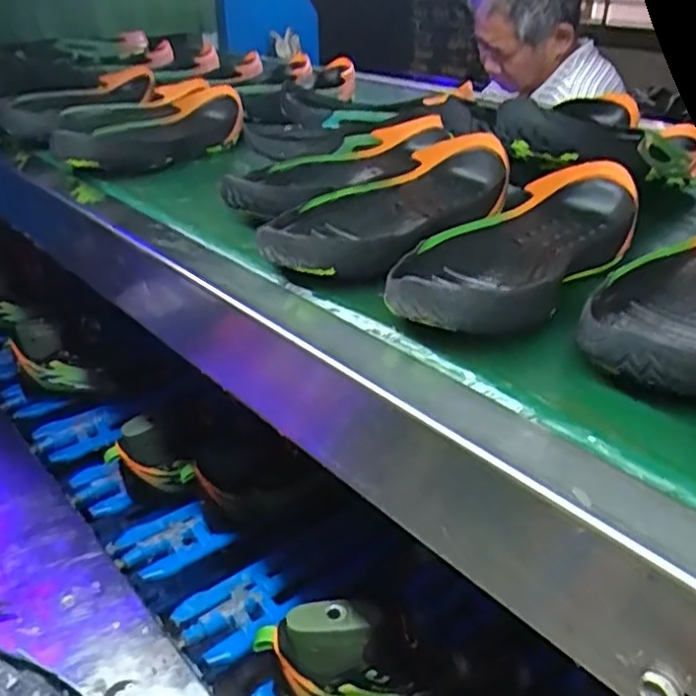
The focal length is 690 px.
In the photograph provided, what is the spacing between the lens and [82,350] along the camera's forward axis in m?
1.10

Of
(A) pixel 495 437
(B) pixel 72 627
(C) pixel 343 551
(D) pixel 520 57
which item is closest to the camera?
(A) pixel 495 437

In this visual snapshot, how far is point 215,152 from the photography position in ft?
2.65

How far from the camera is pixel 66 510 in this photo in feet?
2.74

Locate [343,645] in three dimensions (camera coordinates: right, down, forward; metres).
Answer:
(-0.004, 0.252, 0.585)

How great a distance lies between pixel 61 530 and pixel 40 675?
212 millimetres

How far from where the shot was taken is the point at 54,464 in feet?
3.29

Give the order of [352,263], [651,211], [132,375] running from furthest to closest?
[132,375]
[651,211]
[352,263]

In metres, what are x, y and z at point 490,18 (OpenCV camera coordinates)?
(0.285, -0.659, 1.379)

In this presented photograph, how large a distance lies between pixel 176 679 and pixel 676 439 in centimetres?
52.4

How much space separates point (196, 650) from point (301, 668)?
0.600 ft

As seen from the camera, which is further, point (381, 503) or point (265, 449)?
point (265, 449)

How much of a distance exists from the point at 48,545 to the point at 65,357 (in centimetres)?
37.3

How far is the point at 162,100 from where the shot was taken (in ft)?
2.99

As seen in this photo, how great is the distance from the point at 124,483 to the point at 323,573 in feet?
0.99

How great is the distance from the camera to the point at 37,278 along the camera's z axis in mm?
1445

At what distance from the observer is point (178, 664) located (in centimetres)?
65.5

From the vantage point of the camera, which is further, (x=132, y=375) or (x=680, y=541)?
(x=132, y=375)

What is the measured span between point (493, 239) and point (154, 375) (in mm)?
733

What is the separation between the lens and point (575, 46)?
1.44 meters

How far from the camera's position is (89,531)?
31.73 inches

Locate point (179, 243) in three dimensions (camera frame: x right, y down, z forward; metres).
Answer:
(-0.132, -0.081, 0.540)

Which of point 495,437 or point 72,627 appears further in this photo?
point 72,627
